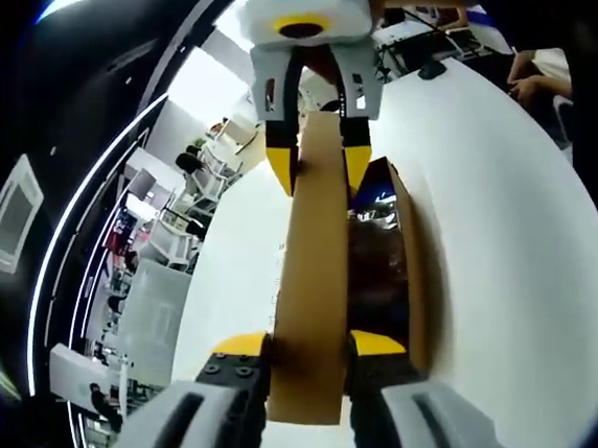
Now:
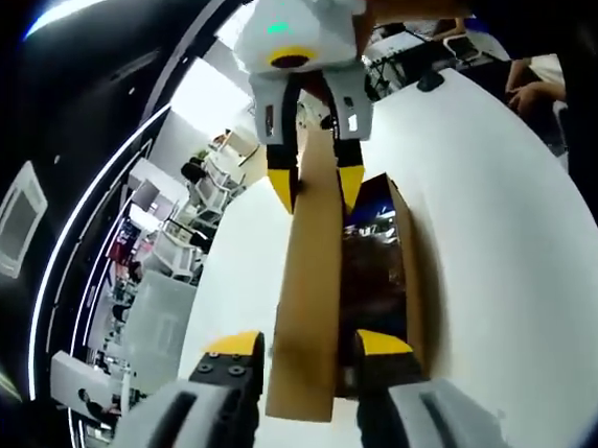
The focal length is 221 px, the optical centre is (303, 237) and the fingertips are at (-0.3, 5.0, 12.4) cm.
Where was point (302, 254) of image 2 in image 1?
[304, 239]
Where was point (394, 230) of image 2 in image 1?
[395, 215]
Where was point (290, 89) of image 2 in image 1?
[293, 63]
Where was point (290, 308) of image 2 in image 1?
[291, 300]
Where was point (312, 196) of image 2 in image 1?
[313, 178]
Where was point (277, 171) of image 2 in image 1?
[277, 150]
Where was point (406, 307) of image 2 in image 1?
[409, 296]
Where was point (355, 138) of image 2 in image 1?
[364, 116]
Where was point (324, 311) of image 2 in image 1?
[330, 302]
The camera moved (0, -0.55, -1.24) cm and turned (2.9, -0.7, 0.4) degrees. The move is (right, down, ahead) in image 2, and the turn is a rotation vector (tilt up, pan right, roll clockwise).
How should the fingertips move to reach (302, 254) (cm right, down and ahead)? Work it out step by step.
Same point in image 1: (304, 239)
Lens distortion: small
Without the rotation = (304, 239) rotated by (-2.9, 0.7, -0.4) degrees = (307, 250)
Shift in x = 307 - 302 = 5 px, too small to triangulate
Depth by eye ≈ 17.0 cm
Right of the camera = (x - centre x) * depth / focal length = (302 - 303) * 17.0 / 221 = -0.1 cm
Down from the camera = (y - centre y) * depth / focal length = (254 - 237) * 17.0 / 221 = 1.3 cm
From the fingertips = (right, down, depth) - fingertips = (-0.1, 1.3, 17.0) - (-0.3, 5.0, 12.4) = (0.2, -3.7, 4.6) cm
Between the fingers? no
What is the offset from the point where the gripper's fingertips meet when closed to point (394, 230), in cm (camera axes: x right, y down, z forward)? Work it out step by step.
Same point in image 1: (395, 215)
Lens distortion: small
Without the rotation = (395, 215) rotated by (-2.9, 0.7, -0.4) degrees = (398, 226)
Shift in x = 398 - 394 = 4 px, too small to triangulate
Depth by eye ≈ 25.0 cm
Right of the camera ≈ 10.9 cm
Down from the camera ≈ -0.8 cm
From the fingertips = (right, down, depth) - fingertips = (10.9, -0.8, 25.0) - (-0.3, 5.0, 12.4) = (11.2, -5.8, 12.6) cm
Between the fingers? no
